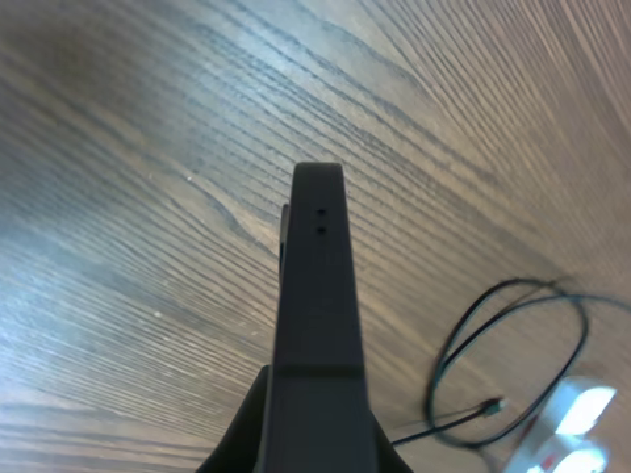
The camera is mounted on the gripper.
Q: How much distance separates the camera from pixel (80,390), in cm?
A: 26.0cm
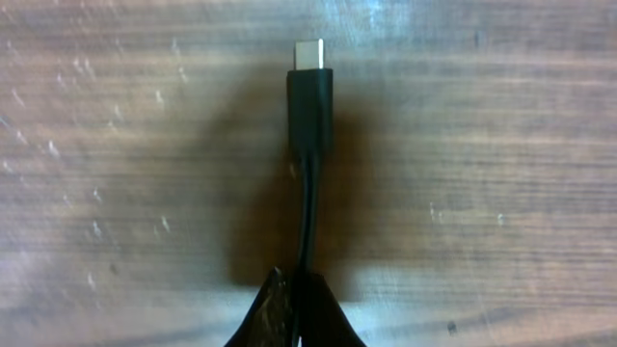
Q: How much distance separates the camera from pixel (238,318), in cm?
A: 10.2cm
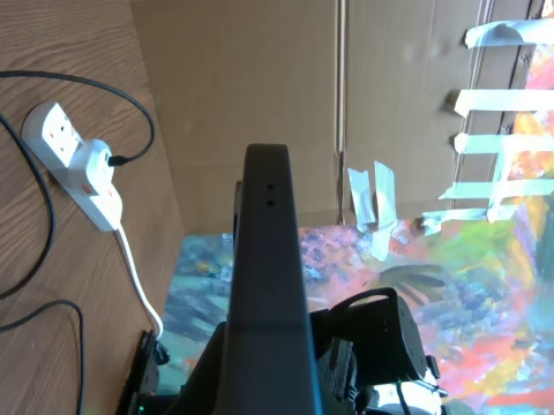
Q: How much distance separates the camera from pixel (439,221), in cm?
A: 109.1cm
